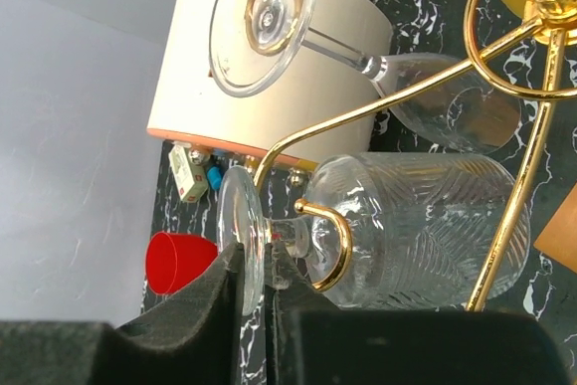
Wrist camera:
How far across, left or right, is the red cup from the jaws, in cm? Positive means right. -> -10.8
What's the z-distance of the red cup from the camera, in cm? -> 55.2
